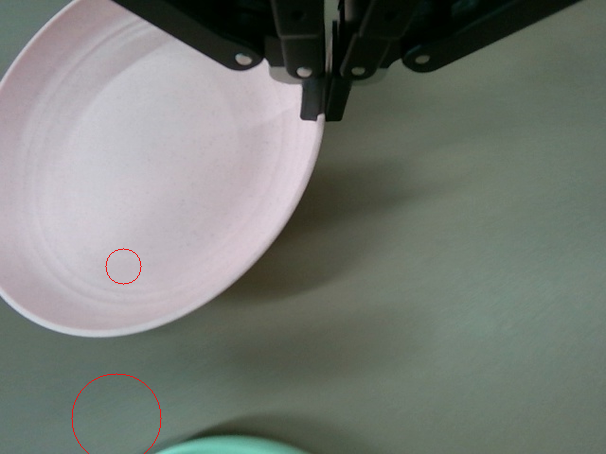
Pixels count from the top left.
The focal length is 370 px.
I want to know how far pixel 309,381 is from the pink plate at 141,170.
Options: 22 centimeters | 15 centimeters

15 centimeters

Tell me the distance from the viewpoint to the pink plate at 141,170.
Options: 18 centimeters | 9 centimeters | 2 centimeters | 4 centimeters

18 centimeters

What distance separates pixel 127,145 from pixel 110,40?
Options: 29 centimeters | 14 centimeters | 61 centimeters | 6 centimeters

6 centimeters

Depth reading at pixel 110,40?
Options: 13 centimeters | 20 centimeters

20 centimeters

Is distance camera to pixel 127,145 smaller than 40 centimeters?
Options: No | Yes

Yes

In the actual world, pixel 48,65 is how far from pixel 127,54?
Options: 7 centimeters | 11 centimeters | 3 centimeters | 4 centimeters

4 centimeters

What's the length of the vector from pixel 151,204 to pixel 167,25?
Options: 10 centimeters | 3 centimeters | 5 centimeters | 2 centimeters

10 centimeters

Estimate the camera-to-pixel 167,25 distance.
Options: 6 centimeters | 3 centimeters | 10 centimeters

10 centimeters

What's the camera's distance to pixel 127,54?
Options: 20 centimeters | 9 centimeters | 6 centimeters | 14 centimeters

20 centimeters

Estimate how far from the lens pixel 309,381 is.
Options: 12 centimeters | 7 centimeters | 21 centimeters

21 centimeters

